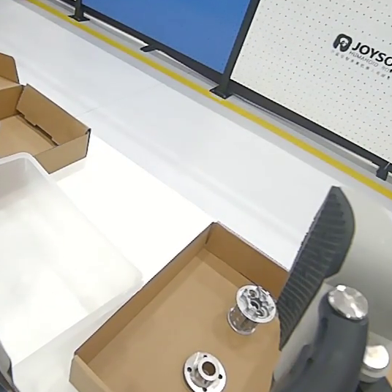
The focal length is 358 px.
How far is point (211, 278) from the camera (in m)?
0.570
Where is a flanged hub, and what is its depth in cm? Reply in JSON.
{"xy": [205, 372], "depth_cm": 45.9}
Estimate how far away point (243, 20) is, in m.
2.009
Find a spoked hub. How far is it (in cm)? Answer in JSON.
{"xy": [253, 307], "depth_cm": 49.3}
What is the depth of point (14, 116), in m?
0.771
